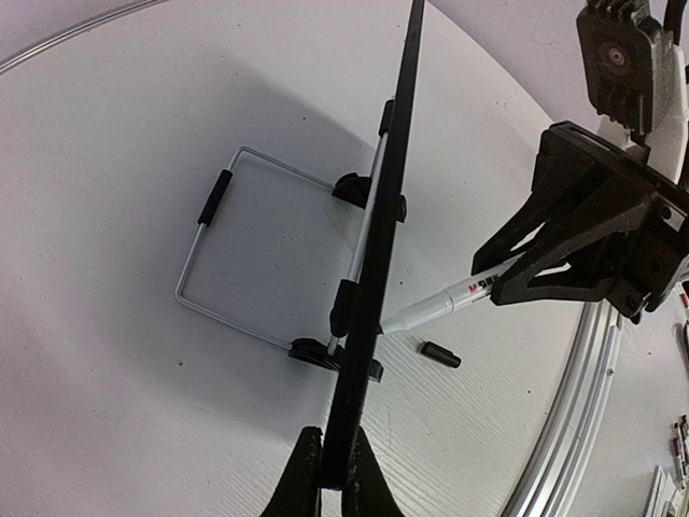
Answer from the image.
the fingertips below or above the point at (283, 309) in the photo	below
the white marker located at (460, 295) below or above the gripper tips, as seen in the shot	above
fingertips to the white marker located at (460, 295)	7.5 cm
